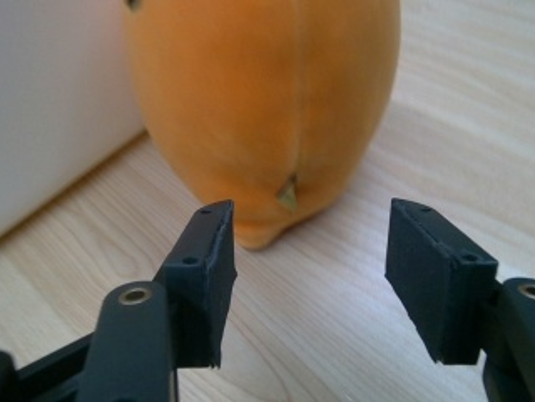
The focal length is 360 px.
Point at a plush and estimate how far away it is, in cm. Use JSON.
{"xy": [264, 72], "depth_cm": 11.1}
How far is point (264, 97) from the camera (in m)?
0.115
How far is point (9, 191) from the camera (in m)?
0.181
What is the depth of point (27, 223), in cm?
19.6
